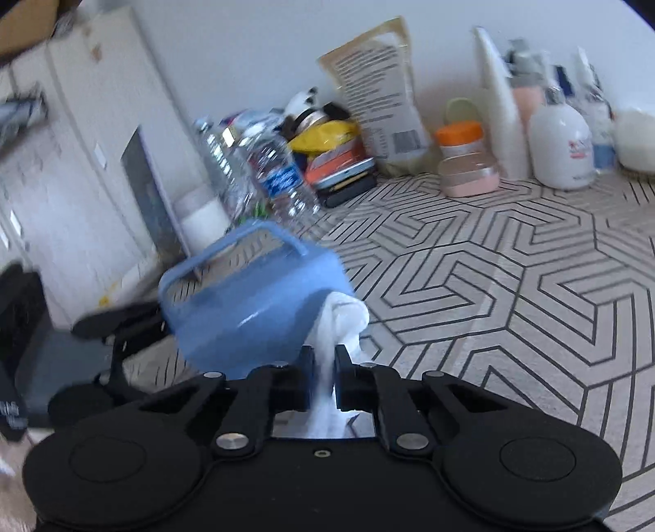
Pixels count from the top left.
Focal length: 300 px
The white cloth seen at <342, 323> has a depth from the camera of 14.1 centimetres.
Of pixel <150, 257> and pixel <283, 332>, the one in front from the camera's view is pixel <283, 332>.
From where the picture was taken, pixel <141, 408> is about 6.5 centimetres away.
